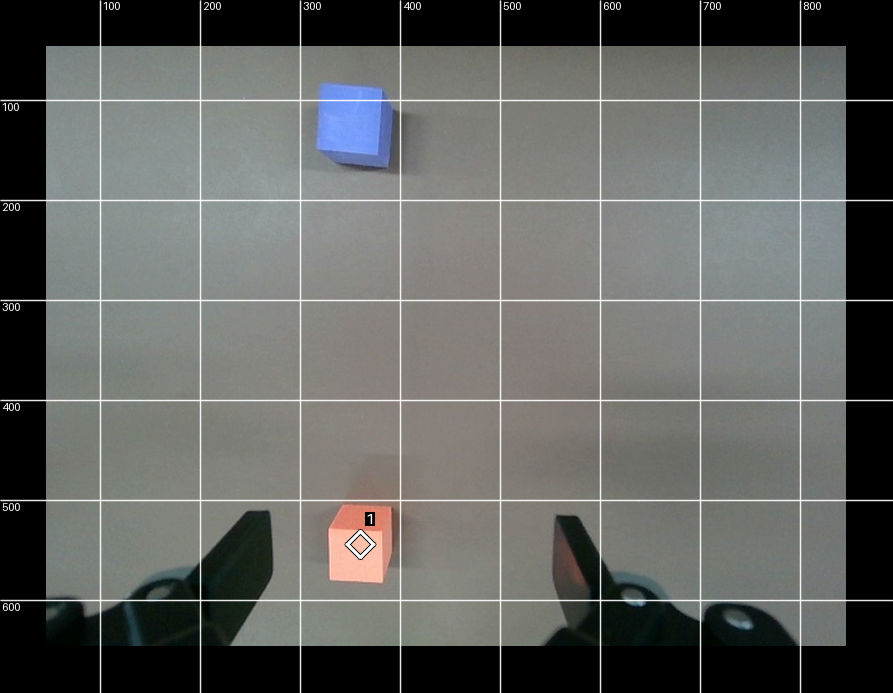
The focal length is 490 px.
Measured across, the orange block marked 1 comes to 7.3 cm.
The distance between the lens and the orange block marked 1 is 53.1 cm.
